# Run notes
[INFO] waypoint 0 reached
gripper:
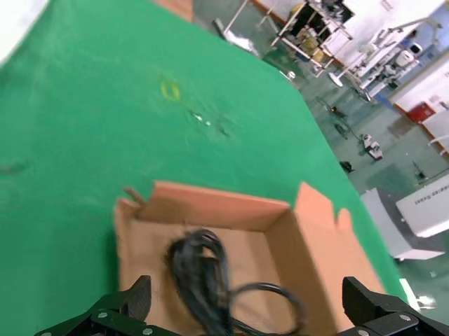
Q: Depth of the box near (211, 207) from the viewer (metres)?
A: 0.286
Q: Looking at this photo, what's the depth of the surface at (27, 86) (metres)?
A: 0.277
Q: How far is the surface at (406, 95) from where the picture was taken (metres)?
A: 5.594
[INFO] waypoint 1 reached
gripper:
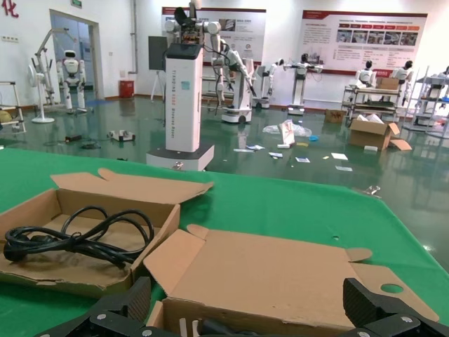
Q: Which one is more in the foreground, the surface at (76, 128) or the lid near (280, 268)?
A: lid near (280, 268)
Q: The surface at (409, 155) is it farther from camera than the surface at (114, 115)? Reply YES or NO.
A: NO.
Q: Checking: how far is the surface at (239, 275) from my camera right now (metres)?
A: 0.357
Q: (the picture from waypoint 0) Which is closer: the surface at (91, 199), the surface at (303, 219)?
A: surface at (91, 199)
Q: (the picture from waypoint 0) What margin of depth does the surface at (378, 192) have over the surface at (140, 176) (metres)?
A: 1.816
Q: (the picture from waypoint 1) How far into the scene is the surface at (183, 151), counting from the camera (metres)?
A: 2.685
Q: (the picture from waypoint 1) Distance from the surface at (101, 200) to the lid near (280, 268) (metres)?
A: 0.343
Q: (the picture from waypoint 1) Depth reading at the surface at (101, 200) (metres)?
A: 0.512
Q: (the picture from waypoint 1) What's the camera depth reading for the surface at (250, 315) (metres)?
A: 0.279
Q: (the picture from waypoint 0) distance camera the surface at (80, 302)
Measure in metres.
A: 0.203
